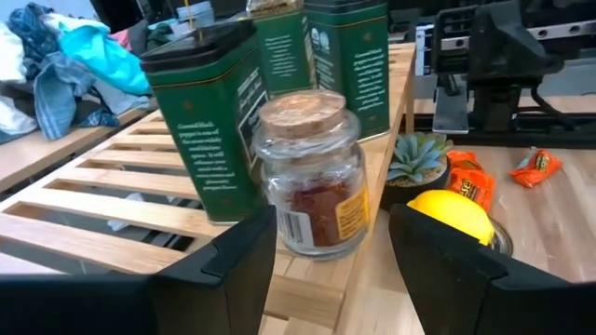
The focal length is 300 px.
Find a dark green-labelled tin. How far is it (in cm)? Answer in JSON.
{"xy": [201, 70], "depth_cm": 10.5}
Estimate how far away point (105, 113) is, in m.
0.93
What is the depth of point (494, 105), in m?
0.42
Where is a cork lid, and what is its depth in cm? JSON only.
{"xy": [303, 114], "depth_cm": 10.5}
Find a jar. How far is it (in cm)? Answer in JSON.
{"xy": [304, 140], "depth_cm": 10.1}
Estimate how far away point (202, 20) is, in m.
2.23
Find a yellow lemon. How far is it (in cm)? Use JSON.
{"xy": [441, 204], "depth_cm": 25.2}
